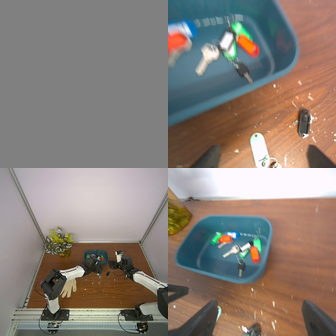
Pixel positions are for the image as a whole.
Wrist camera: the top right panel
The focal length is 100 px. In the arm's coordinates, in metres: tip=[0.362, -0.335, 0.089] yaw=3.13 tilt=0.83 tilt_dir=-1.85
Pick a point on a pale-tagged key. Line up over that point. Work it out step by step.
Pale-tagged key: at (259, 149)
Spot straight below the gripper: (248, 138)
Gap right in the image ≈ 0.017 m
Gap up in the image ≈ -0.016 m
Image right, in the arm's axes = (cos(yaw), sin(yaw)) = (cos(3.13), sin(3.13)) = (-1.000, 0.012)
Image up, in the arm's axes = (-sin(yaw), cos(yaw)) = (-0.012, -1.000)
Move = gap right · image right + gap up · image up = 0.017 · (-1.000, 0.012) + (-0.016) · (-0.012, -1.000) = (-0.017, 0.016) m
Target = tip + move = (0.362, -0.335) + (-0.017, 0.016) = (0.345, -0.319) m
Length of the move = √((-0.017)² + 0.016²) = 0.023 m
Lined up already (within 0.02 m)? 0.023 ≥ 0.02, so no
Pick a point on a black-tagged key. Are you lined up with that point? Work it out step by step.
Black-tagged key: at (304, 123)
Spot straight below the gripper: (248, 138)
Gap right in the image ≈ 0.103 m
Gap up in the image ≈ 0.020 m
Image right, in the arm's axes = (cos(yaw), sin(yaw)) = (cos(3.13), sin(3.13)) = (-1.000, 0.012)
Image up, in the arm's axes = (-sin(yaw), cos(yaw)) = (-0.012, -1.000)
Move = gap right · image right + gap up · image up = 0.103 · (-1.000, 0.012) + 0.020 · (-0.012, -1.000) = (-0.103, -0.019) m
Target = tip + move = (0.362, -0.335) + (-0.103, -0.019) = (0.259, -0.354) m
Length of the move = √((-0.103)² + (-0.019)²) = 0.105 m
Lined up (within 0.02 m)? 0.105 ≥ 0.02, so no
